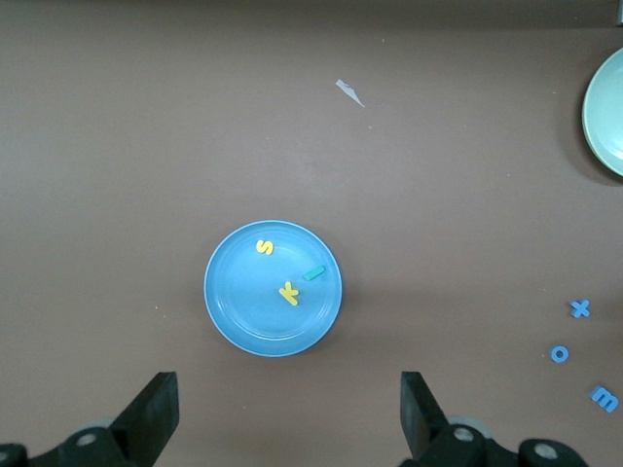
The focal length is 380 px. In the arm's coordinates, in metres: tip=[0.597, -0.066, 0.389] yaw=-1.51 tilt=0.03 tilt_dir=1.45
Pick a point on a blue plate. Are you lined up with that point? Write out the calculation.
Blue plate: pixel (235, 306)
Where the gripper would land: (316, 258)
Error right in the picture ≈ -0.121 m
Error up in the picture ≈ -0.070 m
Picture right, in the arm's axes = (cos(yaw), sin(yaw)) = (cos(-1.51), sin(-1.51)) = (0.061, -0.998)
Picture up, in the arm's axes = (-sin(yaw), cos(yaw)) = (0.998, 0.061)
Move = error right × picture right + error up × picture up = -0.121 × (0.061, -0.998) + (-0.070) × (0.998, 0.061) = (-0.077, 0.116) m
Goal = tip + move = (0.597, -0.066) + (-0.077, 0.116) = (0.520, 0.050) m
Distance to move = √((-0.077)² + 0.116²) = 0.139 m
Lined up (within 0.02 m)? 0.139 ≥ 0.02, so no
